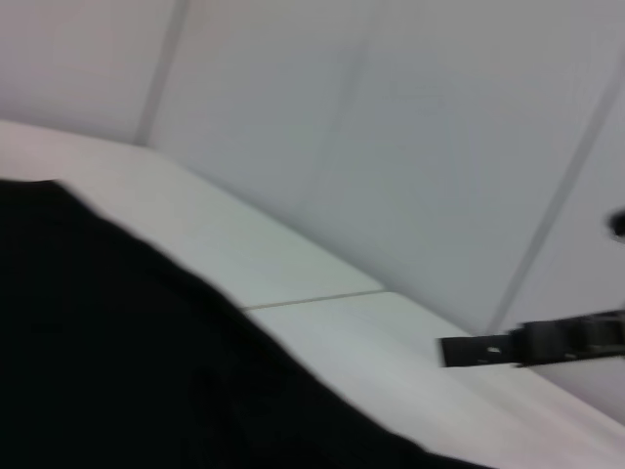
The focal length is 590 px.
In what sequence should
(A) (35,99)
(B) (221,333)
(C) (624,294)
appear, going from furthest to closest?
(A) (35,99) → (C) (624,294) → (B) (221,333)

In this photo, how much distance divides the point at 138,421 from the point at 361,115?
2.467 feet

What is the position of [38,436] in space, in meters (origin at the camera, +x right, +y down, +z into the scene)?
(-0.148, 0.110, 0.333)

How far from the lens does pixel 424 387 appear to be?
64.2cm

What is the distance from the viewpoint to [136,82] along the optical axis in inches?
45.37

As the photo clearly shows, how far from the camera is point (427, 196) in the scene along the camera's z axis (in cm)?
97.6

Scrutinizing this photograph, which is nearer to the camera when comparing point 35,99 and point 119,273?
point 119,273

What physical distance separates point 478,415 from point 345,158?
53.9 cm

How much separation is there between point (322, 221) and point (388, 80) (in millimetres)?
267

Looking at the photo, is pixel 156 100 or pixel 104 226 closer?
pixel 104 226

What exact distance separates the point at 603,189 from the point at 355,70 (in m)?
0.437

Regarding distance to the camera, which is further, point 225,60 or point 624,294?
point 225,60

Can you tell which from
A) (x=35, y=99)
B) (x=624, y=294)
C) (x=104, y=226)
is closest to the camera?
(x=104, y=226)

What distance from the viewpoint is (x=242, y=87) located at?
1.140m

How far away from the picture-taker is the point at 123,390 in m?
0.406

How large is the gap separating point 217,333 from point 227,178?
661 millimetres

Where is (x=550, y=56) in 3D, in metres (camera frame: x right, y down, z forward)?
(0.358, -0.267, 0.882)

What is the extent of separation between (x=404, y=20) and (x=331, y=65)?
0.476 ft

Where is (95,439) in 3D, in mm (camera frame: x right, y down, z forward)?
(-123, 117, 350)

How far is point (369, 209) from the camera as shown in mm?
1027

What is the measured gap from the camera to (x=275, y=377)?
1.680ft

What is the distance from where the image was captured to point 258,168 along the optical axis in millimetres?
1134

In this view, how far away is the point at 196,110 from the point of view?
119.4 cm
